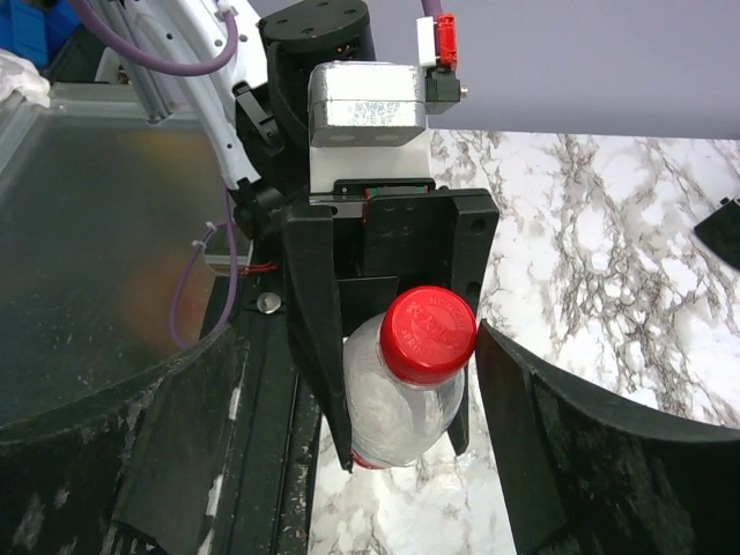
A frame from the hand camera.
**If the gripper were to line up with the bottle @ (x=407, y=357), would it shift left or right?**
right

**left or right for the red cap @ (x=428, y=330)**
right

